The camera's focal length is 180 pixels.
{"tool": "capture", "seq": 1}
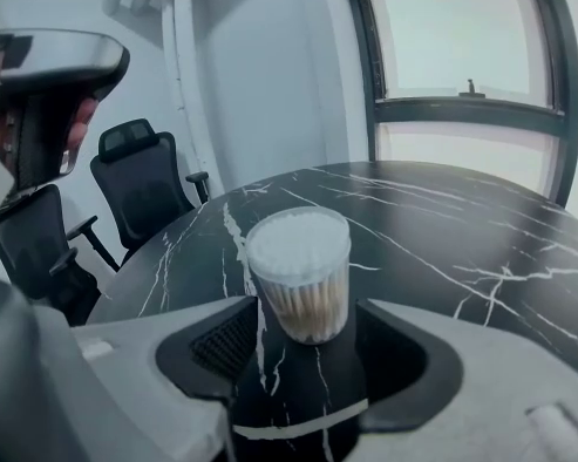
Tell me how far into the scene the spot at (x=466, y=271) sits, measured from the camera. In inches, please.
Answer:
Approx. 4.6 inches.
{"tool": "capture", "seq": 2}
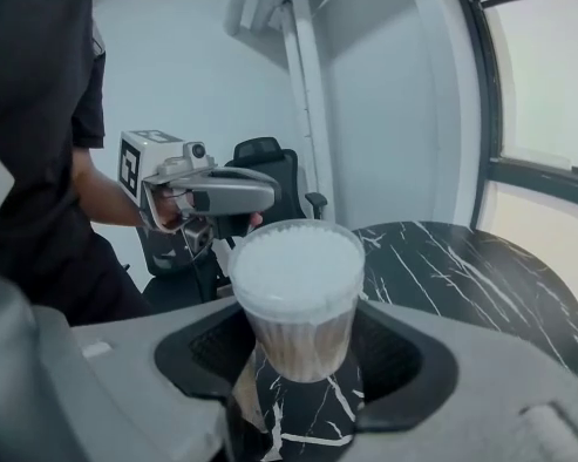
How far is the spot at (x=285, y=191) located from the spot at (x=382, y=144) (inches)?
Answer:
Approx. 28.0 inches.
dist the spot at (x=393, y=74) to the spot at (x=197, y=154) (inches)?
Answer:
Approx. 32.2 inches.
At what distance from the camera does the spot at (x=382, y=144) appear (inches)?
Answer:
Approx. 27.8 inches.
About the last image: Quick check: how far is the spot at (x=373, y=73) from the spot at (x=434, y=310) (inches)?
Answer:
Approx. 36.8 inches.
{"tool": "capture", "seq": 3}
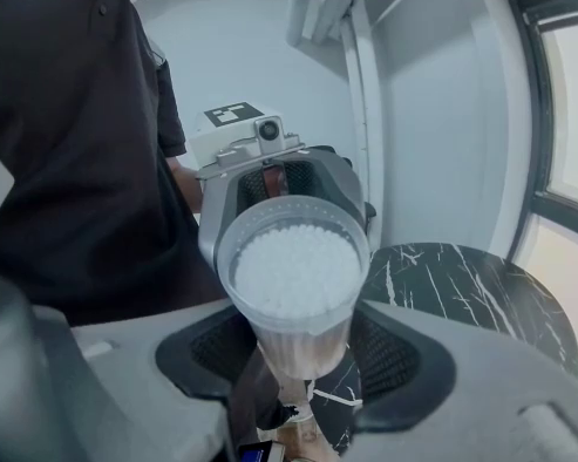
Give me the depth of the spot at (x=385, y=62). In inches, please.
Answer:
Approx. 27.2 inches.
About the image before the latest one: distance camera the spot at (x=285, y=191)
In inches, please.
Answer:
Approx. 48.2 inches.
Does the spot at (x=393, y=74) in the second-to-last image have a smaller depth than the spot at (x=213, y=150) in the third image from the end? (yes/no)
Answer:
Yes.
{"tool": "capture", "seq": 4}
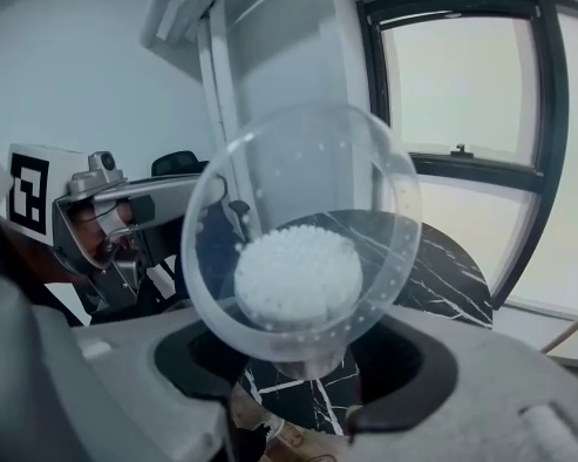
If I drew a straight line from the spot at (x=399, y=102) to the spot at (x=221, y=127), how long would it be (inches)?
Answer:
Approx. 40.5 inches.
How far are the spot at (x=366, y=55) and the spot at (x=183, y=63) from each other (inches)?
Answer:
Approx. 50.5 inches.
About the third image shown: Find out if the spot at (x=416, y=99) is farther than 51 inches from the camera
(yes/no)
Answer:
No.
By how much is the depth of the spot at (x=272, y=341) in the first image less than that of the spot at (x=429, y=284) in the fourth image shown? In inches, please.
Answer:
10.4 inches.
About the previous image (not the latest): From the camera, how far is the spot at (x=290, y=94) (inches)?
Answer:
Approx. 43.8 inches.
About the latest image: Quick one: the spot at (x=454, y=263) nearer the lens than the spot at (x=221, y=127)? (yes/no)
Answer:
Yes.
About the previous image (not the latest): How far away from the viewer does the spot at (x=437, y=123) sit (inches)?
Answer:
Approx. 22.0 inches.
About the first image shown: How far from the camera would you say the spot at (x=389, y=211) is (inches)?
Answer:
Approx. 9.3 inches.
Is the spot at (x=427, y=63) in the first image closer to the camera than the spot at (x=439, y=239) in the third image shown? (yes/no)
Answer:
Yes.
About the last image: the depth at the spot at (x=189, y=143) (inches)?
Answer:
Approx. 45.4 inches.
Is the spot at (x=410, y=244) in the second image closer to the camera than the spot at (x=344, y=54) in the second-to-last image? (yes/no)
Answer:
Yes.
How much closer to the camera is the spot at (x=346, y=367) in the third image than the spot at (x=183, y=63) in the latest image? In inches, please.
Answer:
21.6 inches.
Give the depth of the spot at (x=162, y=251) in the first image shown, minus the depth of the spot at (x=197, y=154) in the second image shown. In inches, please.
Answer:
2.6 inches.
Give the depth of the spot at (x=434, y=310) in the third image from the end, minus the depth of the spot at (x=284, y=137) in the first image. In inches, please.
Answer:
-15.5 inches.
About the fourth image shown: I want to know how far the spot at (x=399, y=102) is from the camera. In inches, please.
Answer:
Approx. 26.5 inches.
